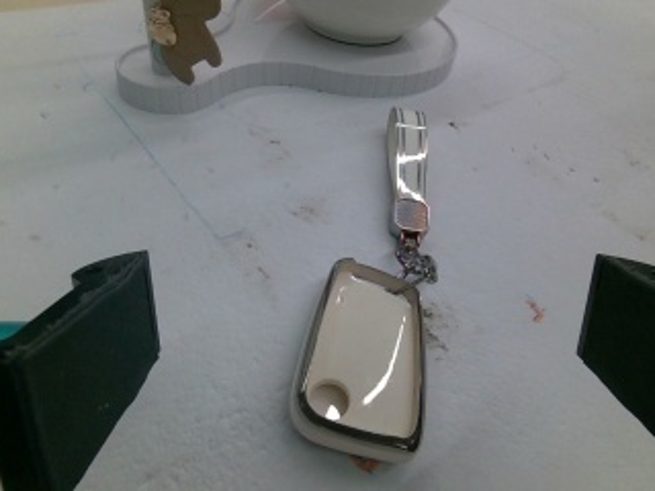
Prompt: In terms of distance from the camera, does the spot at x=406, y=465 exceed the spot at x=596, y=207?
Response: no

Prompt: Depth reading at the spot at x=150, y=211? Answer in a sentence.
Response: Its depth is about 19.6 cm.

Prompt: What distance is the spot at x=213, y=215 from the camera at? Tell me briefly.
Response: Approximately 20.0 cm.

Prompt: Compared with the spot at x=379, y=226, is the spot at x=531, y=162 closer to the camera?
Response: no

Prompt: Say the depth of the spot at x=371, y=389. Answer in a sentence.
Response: I'd say 14.0 cm.

